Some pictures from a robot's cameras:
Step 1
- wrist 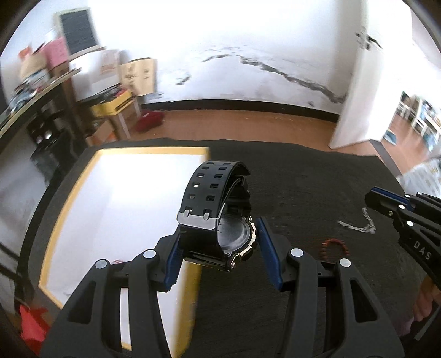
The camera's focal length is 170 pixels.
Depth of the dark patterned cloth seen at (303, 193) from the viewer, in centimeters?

Somewhere near 34.4 centimeters.

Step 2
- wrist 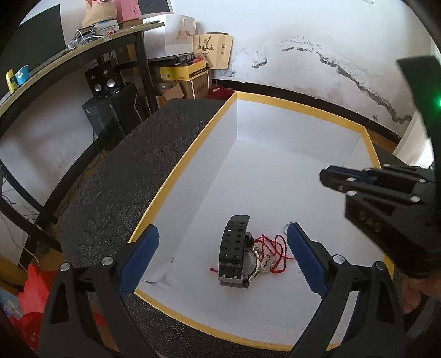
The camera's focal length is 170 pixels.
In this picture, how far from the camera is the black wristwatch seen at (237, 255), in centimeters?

14.5 centimeters, roughly.

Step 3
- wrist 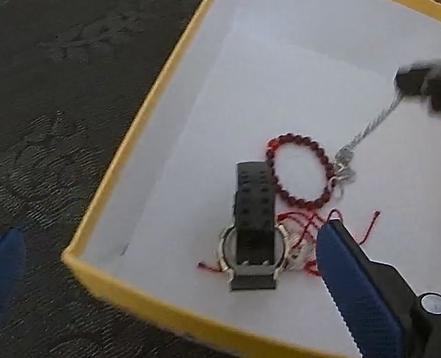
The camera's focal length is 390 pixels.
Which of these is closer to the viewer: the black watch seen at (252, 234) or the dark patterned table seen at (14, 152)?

Should be the black watch.

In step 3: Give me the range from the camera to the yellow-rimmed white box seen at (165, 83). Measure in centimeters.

About 21.4 centimeters.

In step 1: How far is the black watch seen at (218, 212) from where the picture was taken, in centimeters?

Somewhere near 8.3 centimeters.

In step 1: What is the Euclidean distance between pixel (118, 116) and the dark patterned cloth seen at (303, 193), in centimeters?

I get 130.7 centimeters.

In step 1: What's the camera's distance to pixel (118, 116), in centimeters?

Depth: 106.1 centimeters.

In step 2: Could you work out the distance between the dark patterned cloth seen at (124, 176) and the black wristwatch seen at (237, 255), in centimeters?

Straight line: 27.0 centimeters.

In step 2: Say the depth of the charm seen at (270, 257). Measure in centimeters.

Around 19.5 centimeters.

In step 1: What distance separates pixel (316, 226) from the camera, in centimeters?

It's roughly 28.9 centimeters from the lens.

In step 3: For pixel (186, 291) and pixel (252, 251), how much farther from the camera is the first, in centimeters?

Roughly 3.7 centimeters.

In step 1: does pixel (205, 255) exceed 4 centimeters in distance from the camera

Yes

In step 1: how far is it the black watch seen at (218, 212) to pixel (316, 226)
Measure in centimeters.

About 29.2 centimeters.

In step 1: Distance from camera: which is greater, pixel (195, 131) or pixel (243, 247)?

Pixel (195, 131) is more distant.

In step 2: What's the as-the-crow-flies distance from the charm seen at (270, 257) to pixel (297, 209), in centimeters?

Looks like 8.9 centimeters.

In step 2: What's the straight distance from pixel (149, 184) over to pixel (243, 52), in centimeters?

Looks like 148.3 centimeters.

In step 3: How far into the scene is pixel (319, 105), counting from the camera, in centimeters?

35.0 centimeters.

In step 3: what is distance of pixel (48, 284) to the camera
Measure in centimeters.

Its depth is about 24.0 centimeters.

